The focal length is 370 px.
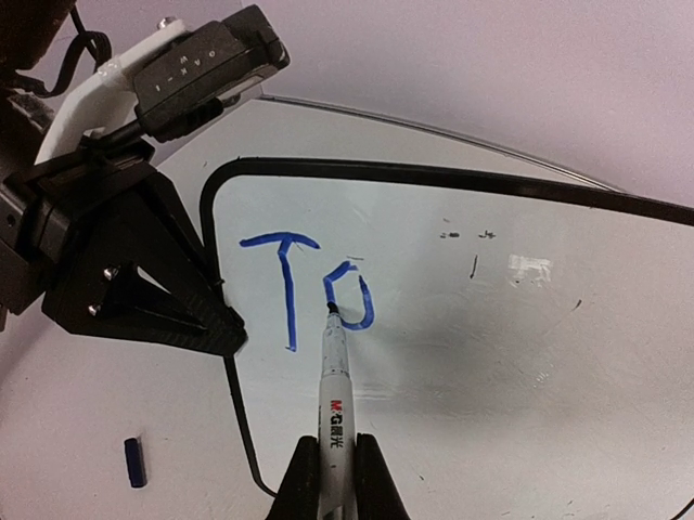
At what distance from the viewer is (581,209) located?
101 millimetres

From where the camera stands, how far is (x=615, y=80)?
342mm

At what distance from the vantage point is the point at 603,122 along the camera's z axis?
0.39 m

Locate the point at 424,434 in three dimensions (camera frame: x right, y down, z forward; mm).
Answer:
(39, 79, 157)

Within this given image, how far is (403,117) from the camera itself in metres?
0.58

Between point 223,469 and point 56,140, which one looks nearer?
point 56,140

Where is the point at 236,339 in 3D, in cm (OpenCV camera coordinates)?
(-4.4, 3.3, 15.3)

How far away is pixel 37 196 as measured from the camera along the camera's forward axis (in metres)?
0.09

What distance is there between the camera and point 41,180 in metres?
0.09

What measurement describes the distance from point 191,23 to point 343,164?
1.952 ft

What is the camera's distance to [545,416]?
0.14 m

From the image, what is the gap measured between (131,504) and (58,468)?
9.6 centimetres

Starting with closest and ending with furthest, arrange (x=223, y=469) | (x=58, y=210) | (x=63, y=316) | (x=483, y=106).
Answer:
(x=58, y=210)
(x=63, y=316)
(x=223, y=469)
(x=483, y=106)

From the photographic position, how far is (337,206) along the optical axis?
12.2 cm

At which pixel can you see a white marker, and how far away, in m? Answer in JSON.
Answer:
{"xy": [335, 395], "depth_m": 0.099}

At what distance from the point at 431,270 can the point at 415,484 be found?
0.13m

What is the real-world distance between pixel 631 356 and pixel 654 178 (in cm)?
44.5

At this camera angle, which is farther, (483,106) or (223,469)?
(483,106)
